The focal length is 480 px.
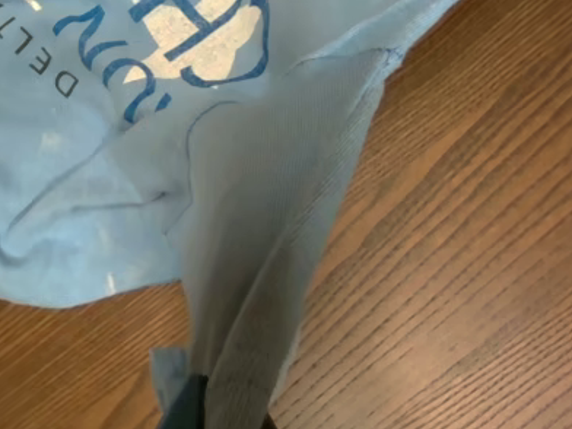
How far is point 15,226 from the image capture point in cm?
26.0

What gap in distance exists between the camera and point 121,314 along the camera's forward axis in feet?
0.892

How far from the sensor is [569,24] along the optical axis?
276mm

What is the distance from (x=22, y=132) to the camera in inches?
10.07

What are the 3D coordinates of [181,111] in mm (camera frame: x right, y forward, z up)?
(-59, 263, 58)

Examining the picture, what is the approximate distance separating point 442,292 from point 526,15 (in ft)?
0.511

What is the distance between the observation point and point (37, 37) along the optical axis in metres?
0.250

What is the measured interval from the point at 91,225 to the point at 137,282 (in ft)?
0.141

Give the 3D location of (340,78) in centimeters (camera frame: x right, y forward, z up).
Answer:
(2.8, 25.9, 7.2)

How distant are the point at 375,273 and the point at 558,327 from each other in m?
0.109

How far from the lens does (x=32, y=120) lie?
0.255 metres

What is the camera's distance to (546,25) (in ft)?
0.904

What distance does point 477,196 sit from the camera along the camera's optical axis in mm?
281

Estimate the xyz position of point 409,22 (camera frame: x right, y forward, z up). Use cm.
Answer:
(6.3, 26.1, 10.0)

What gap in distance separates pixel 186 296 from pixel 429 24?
0.199m

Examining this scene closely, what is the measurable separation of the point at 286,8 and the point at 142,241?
0.152 m

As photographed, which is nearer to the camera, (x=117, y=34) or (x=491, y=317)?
(x=117, y=34)

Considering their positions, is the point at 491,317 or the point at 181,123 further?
the point at 491,317

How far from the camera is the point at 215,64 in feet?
0.859

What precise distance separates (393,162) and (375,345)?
10.6 centimetres
